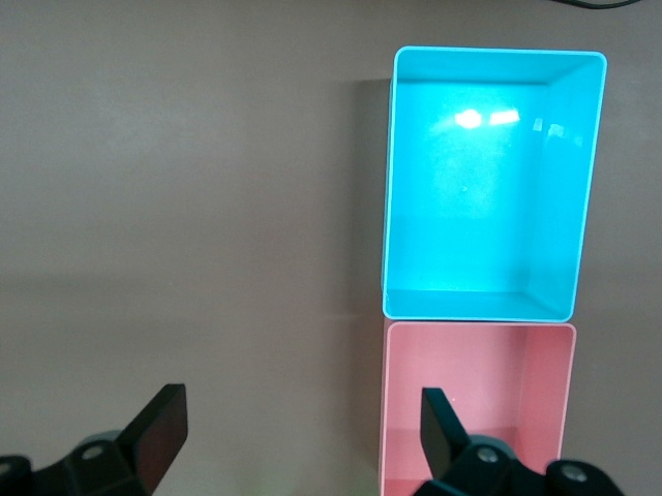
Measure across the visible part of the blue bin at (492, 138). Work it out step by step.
Actual span: about 32.0 cm
Opposite edges: (487, 319), (499, 50)
Span in pixels = sqrt((499 - 487)^2 + (319 - 50)^2) = 269 px
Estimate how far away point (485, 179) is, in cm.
56.9
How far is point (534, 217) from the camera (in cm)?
57.7
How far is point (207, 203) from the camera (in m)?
0.574
